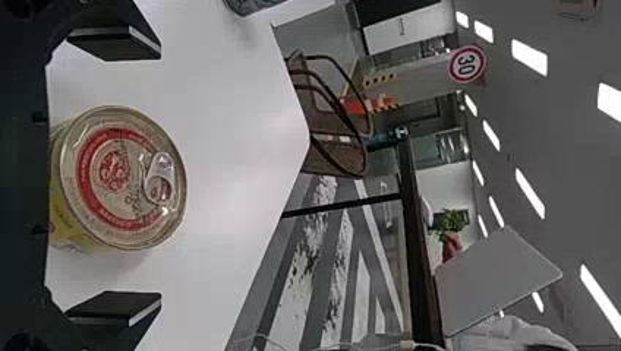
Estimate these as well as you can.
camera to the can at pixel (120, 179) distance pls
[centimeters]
16.4 centimeters.
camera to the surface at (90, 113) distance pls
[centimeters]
15.3 centimeters.
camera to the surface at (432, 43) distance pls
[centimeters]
774.8 centimeters.
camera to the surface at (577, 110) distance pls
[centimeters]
345.9 centimeters.
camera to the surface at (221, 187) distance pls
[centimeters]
28.9 centimeters.
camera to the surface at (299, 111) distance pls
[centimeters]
53.8 centimeters.
